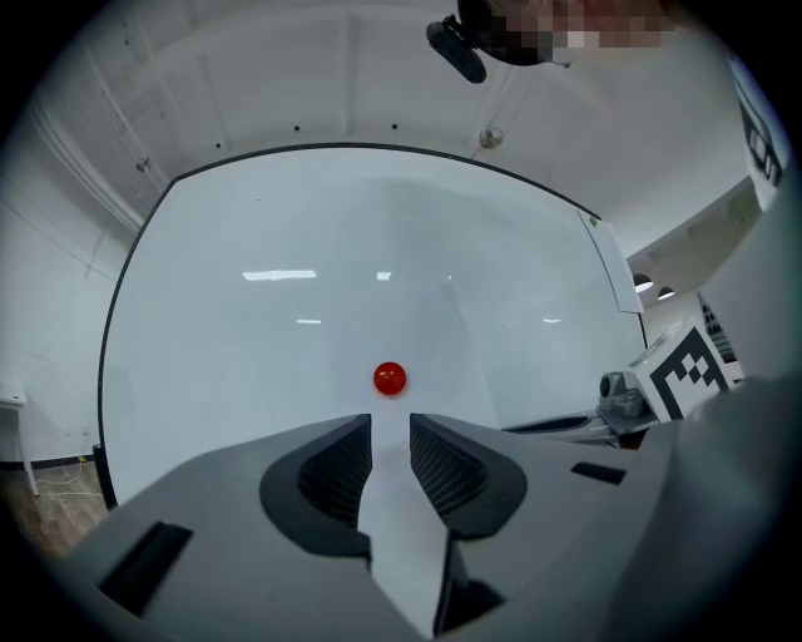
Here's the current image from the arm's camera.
Does the magnet near (x=390, y=378) surpass 60 mm in width? -> no
